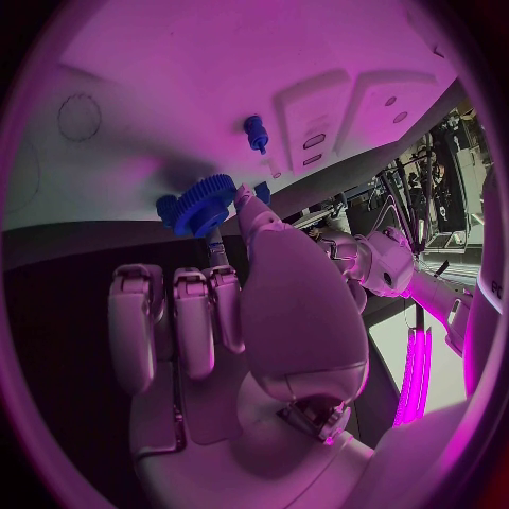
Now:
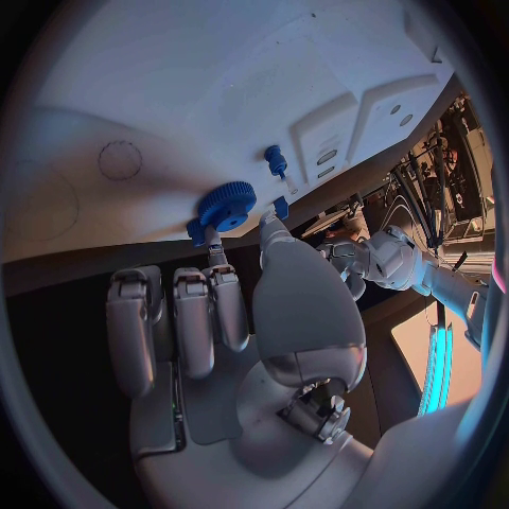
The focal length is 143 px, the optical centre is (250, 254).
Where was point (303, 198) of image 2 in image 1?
[287, 189]
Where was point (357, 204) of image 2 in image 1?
[341, 205]
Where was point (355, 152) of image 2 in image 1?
[345, 142]
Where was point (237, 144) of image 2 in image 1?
[211, 107]
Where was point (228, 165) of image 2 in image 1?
[201, 134]
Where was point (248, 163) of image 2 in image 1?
[225, 135]
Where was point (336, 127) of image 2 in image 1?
[326, 106]
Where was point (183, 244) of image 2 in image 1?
[153, 225]
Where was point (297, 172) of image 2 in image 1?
[281, 154]
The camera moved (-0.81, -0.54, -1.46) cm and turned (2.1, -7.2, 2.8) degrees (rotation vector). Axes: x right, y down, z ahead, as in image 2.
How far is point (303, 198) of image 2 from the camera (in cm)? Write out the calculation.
Match in image 1: (287, 189)
Lens distortion: too large to triangulate
Estimated depth ≈ 26.2 cm
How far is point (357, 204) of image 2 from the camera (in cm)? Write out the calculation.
Match in image 1: (341, 205)
Lens distortion: too large to triangulate
Estimated depth ≈ 105.1 cm
